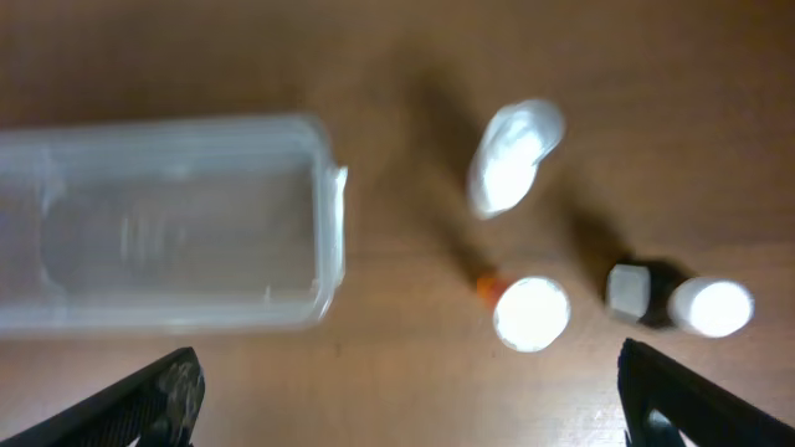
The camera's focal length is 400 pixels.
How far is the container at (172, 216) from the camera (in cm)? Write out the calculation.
True size ≈ 19.1 cm
Edges: (170, 121), (174, 328)
Size in pixels = √((174 - 170)² + (328 - 121)²) = 207 px
Depth = focal length × true size / size in pixels = 400 × 19.1 / 207 = 36.9 cm
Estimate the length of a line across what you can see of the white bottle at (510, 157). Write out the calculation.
True size ≈ 3.8 cm
Edges: (482, 139), (535, 173)
Size in pixels = √((535 - 482)² + (173 - 139)²) = 63 px
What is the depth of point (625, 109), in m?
0.34
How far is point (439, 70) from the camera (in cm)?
35.8
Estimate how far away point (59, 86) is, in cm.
38.8
